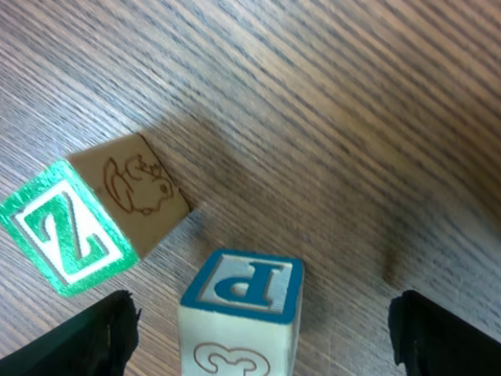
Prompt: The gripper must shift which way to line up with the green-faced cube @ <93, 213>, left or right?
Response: left

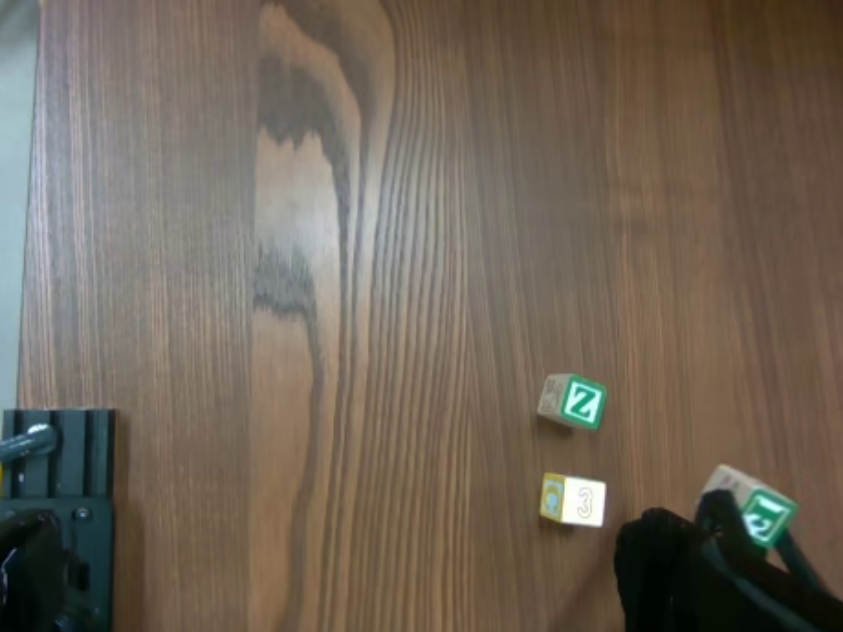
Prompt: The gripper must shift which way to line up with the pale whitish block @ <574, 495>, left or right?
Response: right

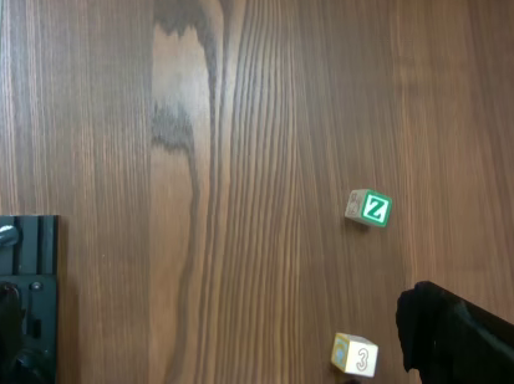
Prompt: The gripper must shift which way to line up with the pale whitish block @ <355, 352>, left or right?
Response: right

